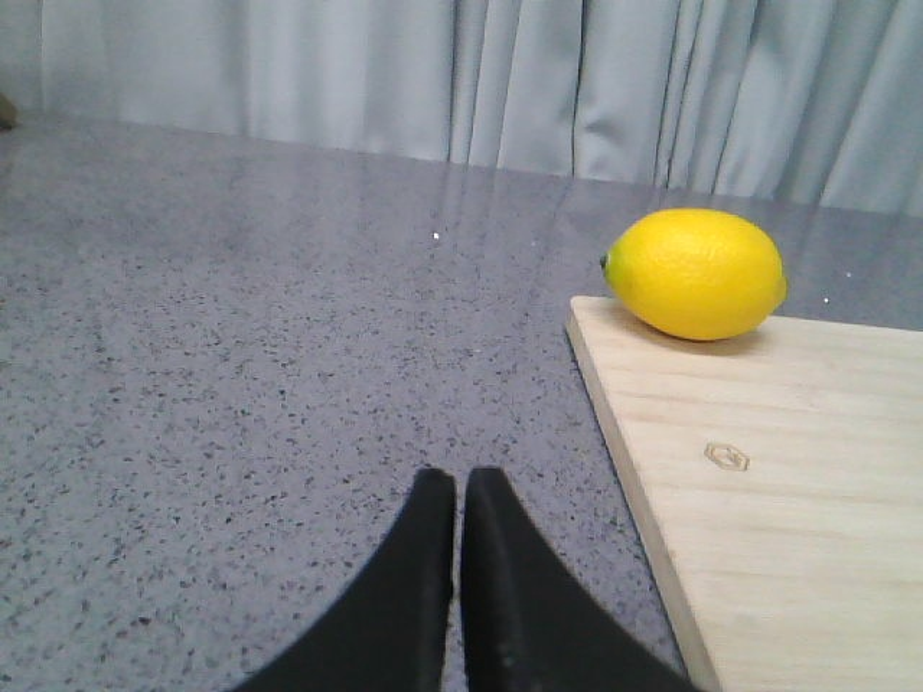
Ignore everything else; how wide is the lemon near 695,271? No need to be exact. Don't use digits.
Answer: Nine centimetres
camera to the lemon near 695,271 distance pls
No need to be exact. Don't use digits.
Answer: Thirty-three centimetres
